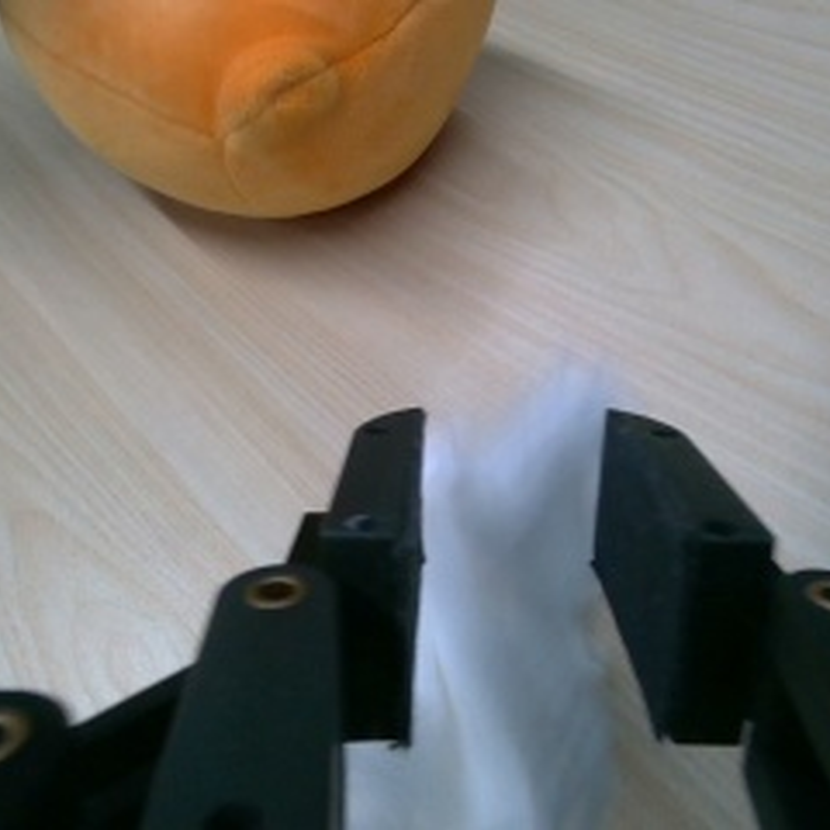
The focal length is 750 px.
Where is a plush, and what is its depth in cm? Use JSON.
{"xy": [257, 105], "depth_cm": 18.9}
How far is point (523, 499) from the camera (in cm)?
17.2
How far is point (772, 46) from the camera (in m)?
0.25
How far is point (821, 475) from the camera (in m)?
0.16
